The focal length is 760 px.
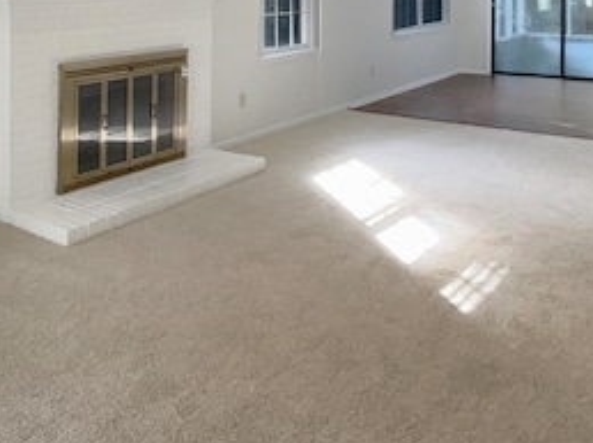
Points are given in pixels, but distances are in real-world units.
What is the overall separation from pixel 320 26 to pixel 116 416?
544 centimetres

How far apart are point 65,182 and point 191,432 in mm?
2541

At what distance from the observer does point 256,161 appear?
5.55 metres

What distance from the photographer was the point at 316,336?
10.2 ft

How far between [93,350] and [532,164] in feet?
13.5

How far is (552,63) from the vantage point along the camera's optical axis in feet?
35.3

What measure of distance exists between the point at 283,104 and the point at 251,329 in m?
4.13

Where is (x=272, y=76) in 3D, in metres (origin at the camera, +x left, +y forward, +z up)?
(0.22, 6.74, 1.31)

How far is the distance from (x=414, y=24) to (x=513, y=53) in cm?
208

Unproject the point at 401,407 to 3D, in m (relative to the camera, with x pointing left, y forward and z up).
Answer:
(-0.32, 2.65, -0.58)

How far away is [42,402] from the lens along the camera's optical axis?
8.36 feet

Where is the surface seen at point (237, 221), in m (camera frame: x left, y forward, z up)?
(0.35, 4.47, 0.01)

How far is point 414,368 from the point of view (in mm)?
2905

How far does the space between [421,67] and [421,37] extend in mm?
382

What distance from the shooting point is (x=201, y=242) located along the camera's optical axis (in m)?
4.11

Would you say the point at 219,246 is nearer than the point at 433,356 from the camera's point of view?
No

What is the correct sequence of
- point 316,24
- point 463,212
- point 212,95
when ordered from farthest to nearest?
point 316,24 → point 212,95 → point 463,212

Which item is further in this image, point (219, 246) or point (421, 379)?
point (219, 246)

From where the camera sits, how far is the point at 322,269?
3.82 metres

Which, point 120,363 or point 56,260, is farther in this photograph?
point 56,260

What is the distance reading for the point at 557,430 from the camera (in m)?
2.56

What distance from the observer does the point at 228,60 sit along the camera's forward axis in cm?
613

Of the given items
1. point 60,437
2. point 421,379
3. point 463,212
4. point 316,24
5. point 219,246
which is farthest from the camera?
point 316,24
